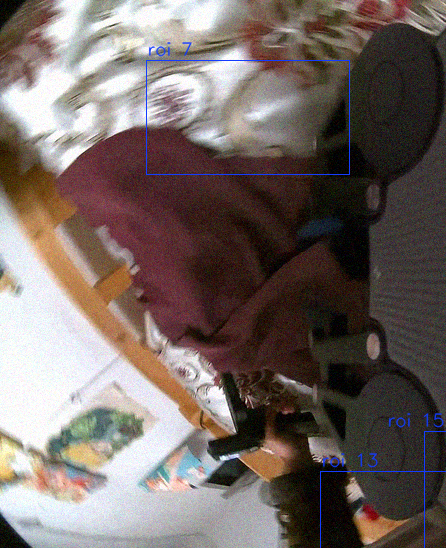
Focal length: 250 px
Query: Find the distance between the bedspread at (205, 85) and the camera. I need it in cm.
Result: About 13.6 centimetres
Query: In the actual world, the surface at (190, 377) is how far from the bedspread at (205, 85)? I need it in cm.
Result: About 55.1 centimetres
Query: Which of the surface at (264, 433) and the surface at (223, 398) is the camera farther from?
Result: The surface at (223, 398)
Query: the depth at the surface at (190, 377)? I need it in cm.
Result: About 53.6 centimetres
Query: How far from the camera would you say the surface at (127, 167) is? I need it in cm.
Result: About 18.6 centimetres
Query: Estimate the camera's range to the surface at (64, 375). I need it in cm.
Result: About 47.1 centimetres
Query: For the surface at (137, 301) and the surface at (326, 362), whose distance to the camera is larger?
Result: The surface at (137, 301)
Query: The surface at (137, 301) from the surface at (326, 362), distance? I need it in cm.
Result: About 50.9 centimetres
